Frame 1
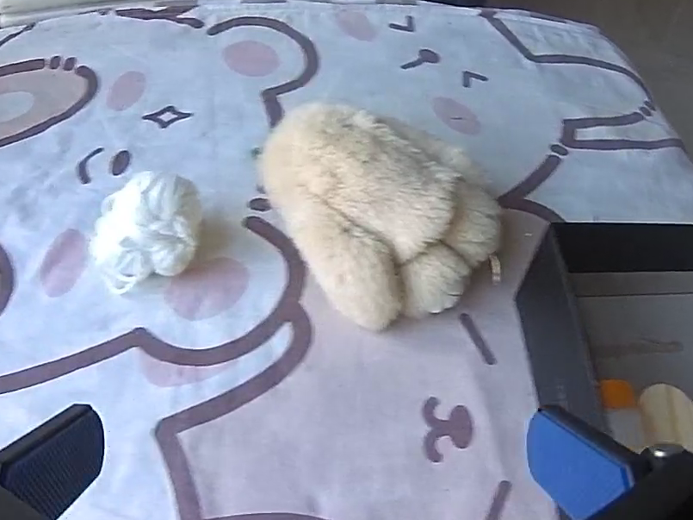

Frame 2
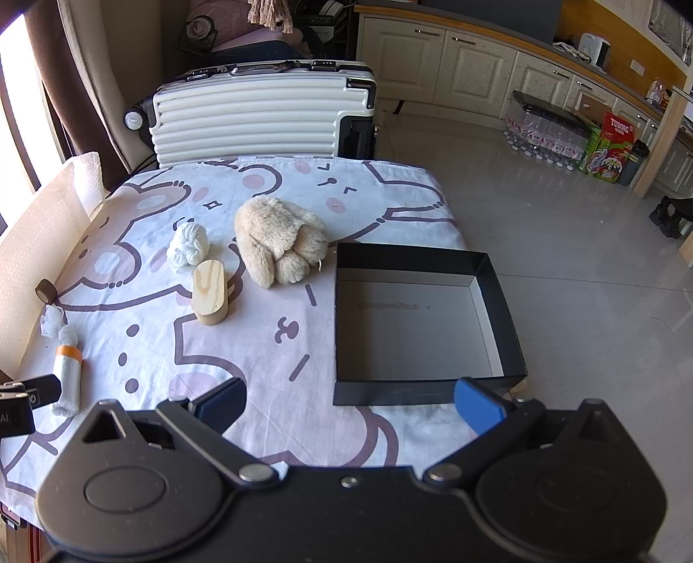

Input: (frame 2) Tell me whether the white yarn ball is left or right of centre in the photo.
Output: Left.
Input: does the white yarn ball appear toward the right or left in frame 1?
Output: Left.
